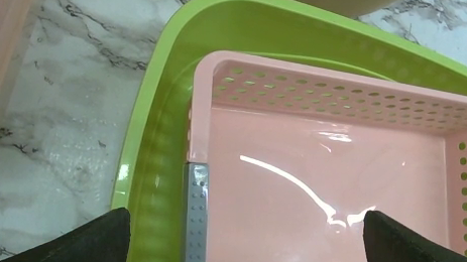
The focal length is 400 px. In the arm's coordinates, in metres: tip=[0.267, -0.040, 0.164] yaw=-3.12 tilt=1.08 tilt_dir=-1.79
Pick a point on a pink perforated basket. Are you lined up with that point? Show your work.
Pink perforated basket: at (299, 148)
Spot straight below the gripper: (198, 222)
Offset right in the image ≈ 0.107 m
Offset up in the image ≈ 0.065 m
Image right, in the arm's axes = (cos(yaw), sin(yaw)) = (cos(-3.12), sin(-3.12)) = (-1.000, -0.022)
Image up, in the arm's axes = (-sin(yaw), cos(yaw)) = (0.022, -1.000)
Move = offset right · image right + offset up · image up = 0.107 · (-1.000, -0.022) + 0.065 · (0.022, -1.000) = (-0.106, -0.067) m
New position = tip + move = (0.267, -0.040) + (-0.106, -0.067) = (0.161, -0.107) m
Distance to move = √((-0.106)² + (-0.067)²) = 0.125 m
Lined up (within 0.02 m)? 0.125 ≥ 0.02, so no
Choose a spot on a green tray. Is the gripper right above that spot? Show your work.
Green tray: at (234, 18)
Spot straight below the gripper: (198, 222)
Offset right in the image ≈ 0.023 m
Offset up in the image ≈ 0.129 m
Image right, in the arm's axes = (cos(yaw), sin(yaw)) = (cos(-3.12), sin(-3.12)) = (-1.000, -0.022)
Image up, in the arm's axes = (-sin(yaw), cos(yaw)) = (0.022, -1.000)
Move = offset right · image right + offset up · image up = 0.023 · (-1.000, -0.022) + 0.129 · (0.022, -1.000) = (-0.020, -0.130) m
New position = tip + move = (0.267, -0.040) + (-0.020, -0.130) = (0.247, -0.170) m
Distance to move = √((-0.020)² + (-0.130)²) = 0.132 m
Lined up (within 0.02 m)? 0.132 ≥ 0.02, so no
